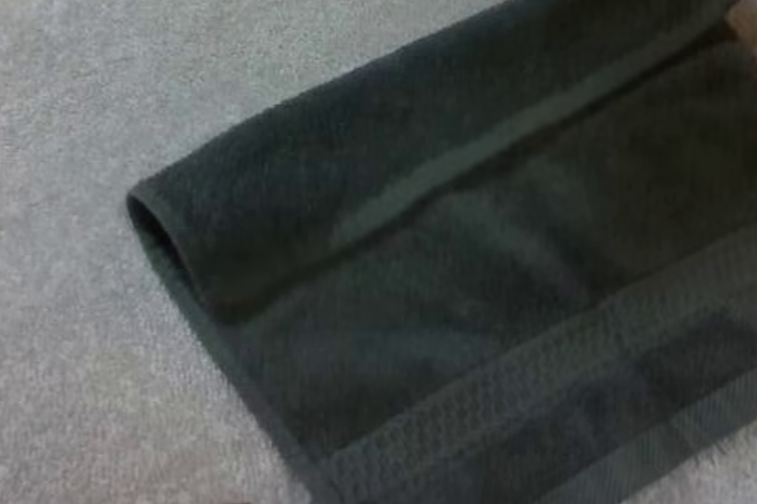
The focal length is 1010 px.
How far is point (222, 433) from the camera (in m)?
0.354
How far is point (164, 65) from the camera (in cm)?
40.4
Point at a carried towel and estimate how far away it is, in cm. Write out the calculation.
Position in the image: (496, 274)
Edges: (410, 44), (668, 469)
Apparent size = sqrt((668 - 410)^2 + (469 - 44)^2) = 497 px
Actual size: about 19.6 cm
Distance from the camera = focal length * actual size / apparent size = 1010 * 19.6 / 497 = 39.8 cm
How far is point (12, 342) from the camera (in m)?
0.356
